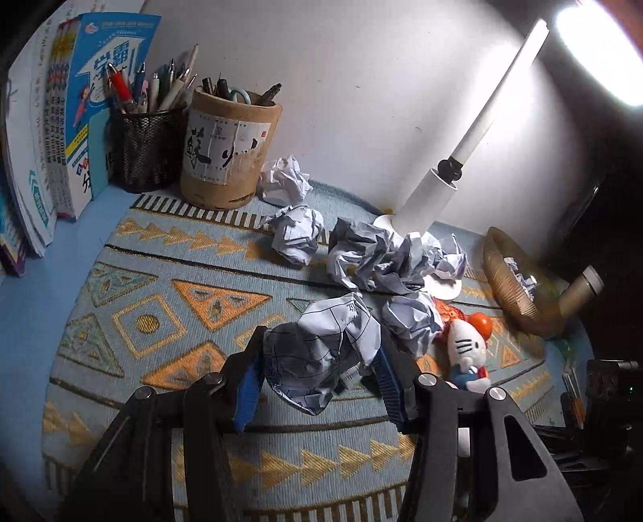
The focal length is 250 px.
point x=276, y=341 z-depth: 0.10m.
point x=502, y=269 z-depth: 0.32m.
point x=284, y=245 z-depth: 0.22m.
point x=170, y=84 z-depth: 0.18m.
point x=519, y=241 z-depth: 0.49m.
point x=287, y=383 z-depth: 0.10m.
